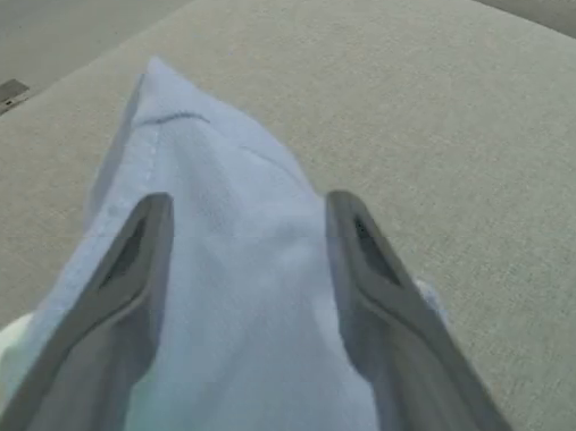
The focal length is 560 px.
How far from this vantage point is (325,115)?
0.395 m

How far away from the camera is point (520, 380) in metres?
0.288

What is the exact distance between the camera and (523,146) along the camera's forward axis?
40.2cm

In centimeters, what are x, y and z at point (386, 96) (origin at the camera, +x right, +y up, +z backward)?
(7.3, 8.9, -41.7)

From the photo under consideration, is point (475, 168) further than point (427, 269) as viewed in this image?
Yes

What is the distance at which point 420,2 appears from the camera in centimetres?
52.4

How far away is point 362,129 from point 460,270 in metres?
0.120

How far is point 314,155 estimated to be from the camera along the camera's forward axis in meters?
0.363

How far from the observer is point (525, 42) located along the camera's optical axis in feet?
1.619

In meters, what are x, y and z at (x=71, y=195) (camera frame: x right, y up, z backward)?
(-0.129, 0.012, -0.319)

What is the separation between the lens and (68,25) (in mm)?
1081

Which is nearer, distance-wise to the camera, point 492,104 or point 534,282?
point 534,282

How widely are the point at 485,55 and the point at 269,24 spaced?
0.183 metres

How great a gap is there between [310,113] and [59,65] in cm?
77.8

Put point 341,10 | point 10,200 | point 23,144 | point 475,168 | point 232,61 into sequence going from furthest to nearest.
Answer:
point 341,10
point 232,61
point 475,168
point 23,144
point 10,200

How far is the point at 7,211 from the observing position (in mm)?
307

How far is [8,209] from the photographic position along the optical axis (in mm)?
308

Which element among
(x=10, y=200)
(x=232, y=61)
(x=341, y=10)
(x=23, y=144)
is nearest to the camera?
(x=10, y=200)

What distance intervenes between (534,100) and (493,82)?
33mm

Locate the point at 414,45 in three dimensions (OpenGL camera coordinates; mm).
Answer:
(106, 145, -471)

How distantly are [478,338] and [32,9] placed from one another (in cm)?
112.3

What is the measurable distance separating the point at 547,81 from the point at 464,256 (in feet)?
0.703

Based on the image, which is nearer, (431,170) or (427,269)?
(427,269)
